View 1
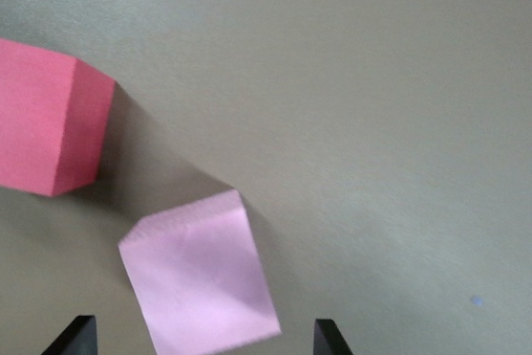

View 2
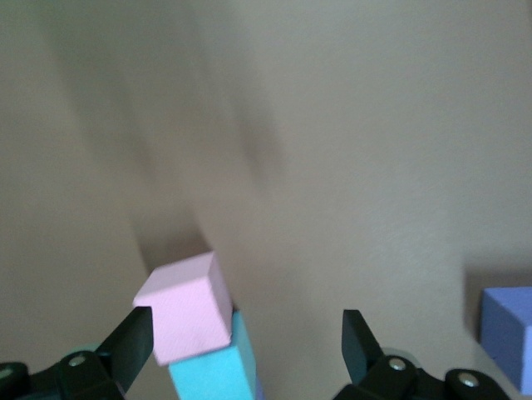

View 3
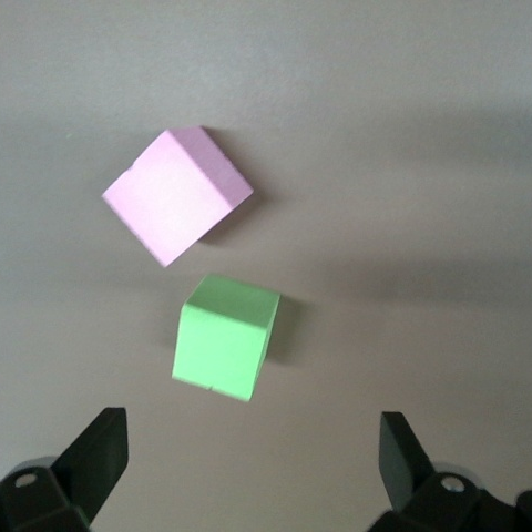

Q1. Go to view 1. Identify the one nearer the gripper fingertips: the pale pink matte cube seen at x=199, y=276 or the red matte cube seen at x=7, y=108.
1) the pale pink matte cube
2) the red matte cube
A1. 1

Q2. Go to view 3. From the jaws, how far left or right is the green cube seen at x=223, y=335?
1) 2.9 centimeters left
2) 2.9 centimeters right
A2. 1

